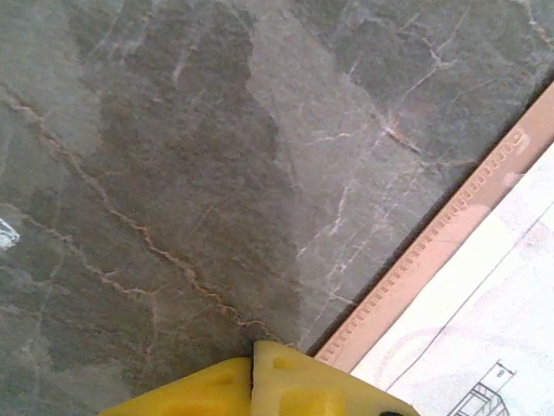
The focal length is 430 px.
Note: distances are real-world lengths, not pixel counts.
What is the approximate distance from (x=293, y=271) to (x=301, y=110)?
0.032 m

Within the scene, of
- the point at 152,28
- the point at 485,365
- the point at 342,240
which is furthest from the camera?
the point at 485,365

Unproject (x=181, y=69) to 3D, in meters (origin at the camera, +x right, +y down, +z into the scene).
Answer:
(-0.016, -0.023, 0.071)

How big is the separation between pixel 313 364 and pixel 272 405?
0.016 metres

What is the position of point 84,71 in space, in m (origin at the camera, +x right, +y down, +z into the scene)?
(-0.032, -0.022, 0.067)

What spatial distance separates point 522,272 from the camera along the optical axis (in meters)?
0.103

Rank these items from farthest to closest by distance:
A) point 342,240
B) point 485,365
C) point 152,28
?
point 485,365 → point 342,240 → point 152,28

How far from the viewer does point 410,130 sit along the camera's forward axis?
85mm

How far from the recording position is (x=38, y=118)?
68 mm

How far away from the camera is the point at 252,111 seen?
7.6cm

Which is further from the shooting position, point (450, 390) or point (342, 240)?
point (450, 390)

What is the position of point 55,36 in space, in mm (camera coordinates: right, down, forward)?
(-35, -27, 65)

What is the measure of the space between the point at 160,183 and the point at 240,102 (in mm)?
20

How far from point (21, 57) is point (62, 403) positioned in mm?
68

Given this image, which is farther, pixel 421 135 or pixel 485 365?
pixel 485 365

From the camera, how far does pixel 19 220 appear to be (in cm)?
7.2

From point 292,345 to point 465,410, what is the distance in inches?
2.15

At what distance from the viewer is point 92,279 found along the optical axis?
0.078m

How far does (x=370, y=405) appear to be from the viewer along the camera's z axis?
65mm

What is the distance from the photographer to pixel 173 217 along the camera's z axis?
7.8cm

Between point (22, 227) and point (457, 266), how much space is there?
9.0 centimetres

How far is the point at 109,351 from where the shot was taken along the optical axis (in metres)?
0.084

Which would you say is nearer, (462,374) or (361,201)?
(361,201)
